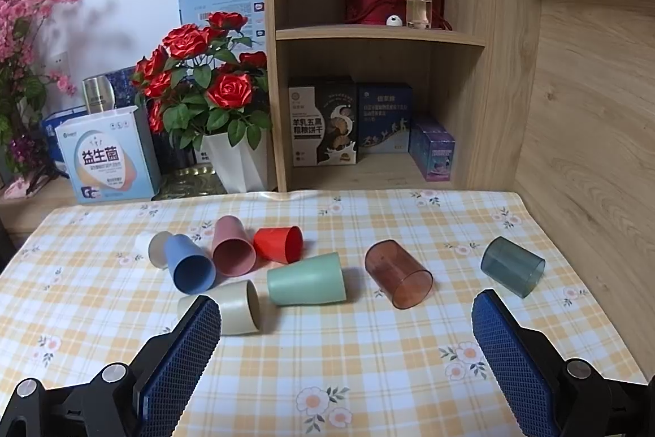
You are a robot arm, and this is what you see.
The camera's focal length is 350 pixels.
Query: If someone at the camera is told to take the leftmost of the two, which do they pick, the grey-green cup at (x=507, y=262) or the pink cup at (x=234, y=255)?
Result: the pink cup
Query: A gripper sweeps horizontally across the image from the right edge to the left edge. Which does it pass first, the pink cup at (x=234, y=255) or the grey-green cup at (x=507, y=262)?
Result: the grey-green cup
